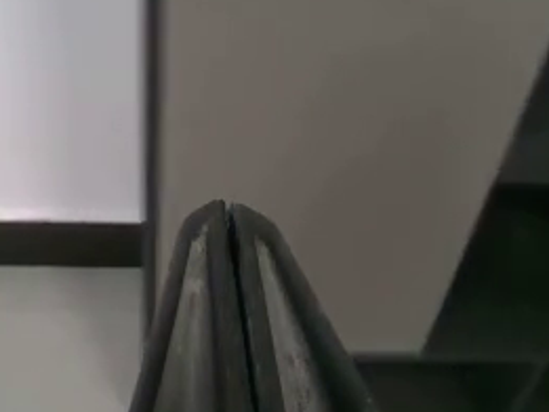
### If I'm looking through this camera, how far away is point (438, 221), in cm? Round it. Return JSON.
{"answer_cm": 43}

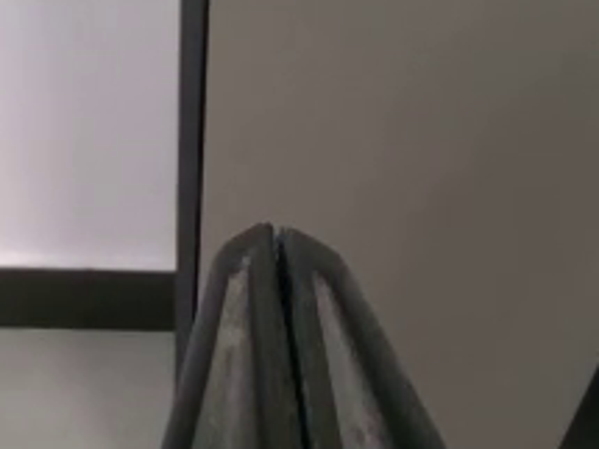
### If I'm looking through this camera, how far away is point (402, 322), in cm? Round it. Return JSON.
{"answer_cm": 41}

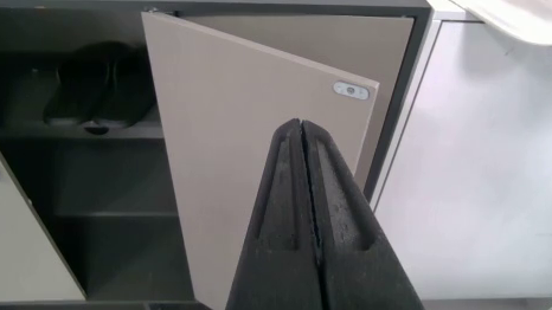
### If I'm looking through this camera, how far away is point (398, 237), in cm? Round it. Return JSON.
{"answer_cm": 53}

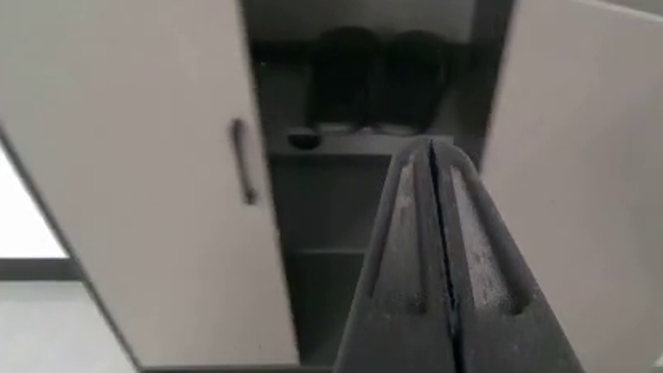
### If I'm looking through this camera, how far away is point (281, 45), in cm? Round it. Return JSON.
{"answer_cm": 55}

